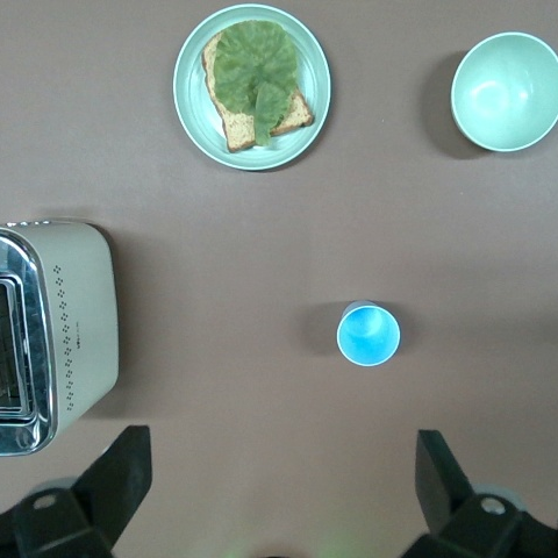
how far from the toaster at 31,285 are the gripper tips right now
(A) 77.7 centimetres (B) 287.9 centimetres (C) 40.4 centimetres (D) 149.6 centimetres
C

